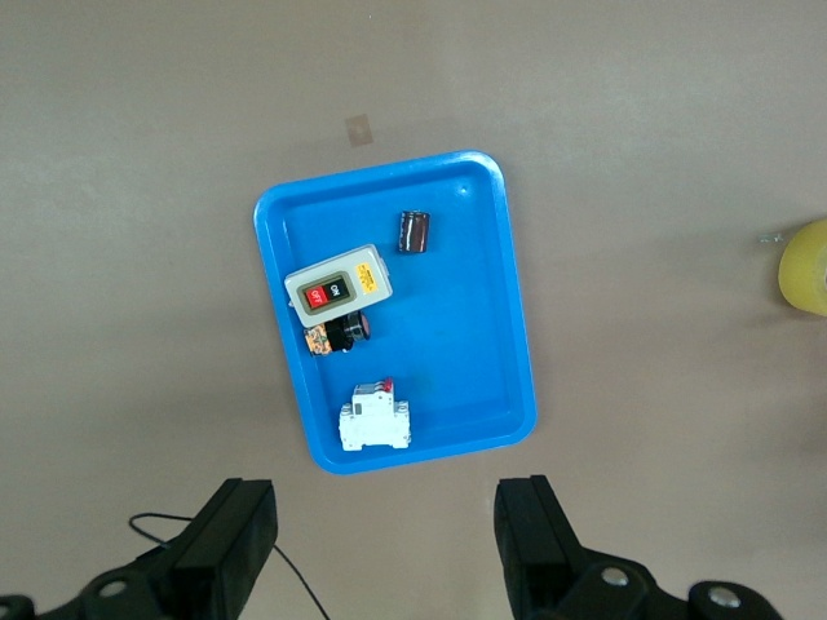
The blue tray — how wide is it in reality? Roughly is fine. 10 inches.
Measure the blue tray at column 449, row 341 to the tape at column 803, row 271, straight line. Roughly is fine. 16 inches.
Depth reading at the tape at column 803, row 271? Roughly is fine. 21 inches.
